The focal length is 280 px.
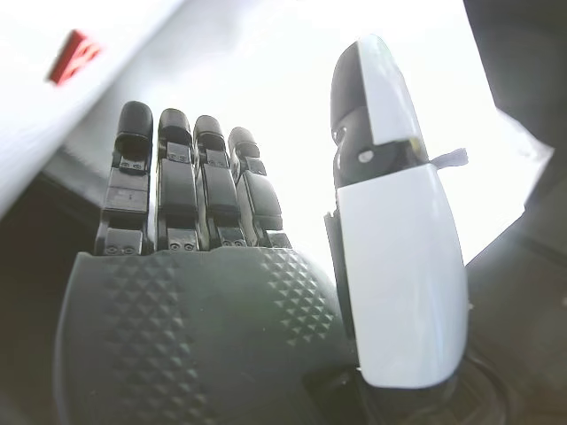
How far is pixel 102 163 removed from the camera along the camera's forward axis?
0.37 m
